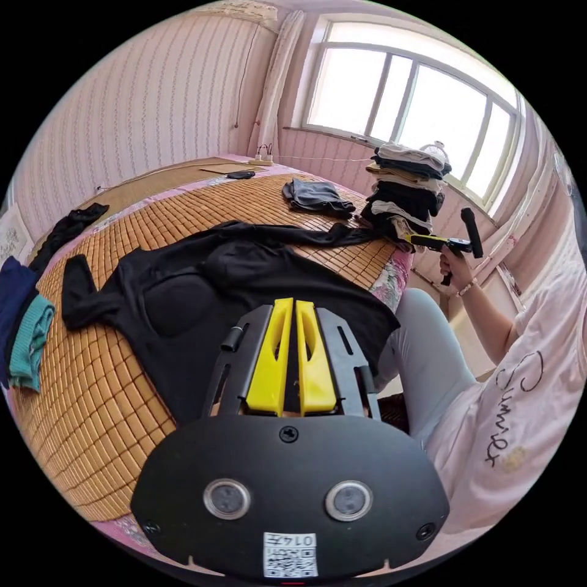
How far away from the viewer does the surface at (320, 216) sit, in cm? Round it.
62 cm
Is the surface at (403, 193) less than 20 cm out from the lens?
nope
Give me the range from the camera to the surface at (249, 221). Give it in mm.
519 mm
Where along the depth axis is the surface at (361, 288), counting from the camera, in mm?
380 mm
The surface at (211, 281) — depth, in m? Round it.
0.31 m
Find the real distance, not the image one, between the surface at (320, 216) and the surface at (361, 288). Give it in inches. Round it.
15 in
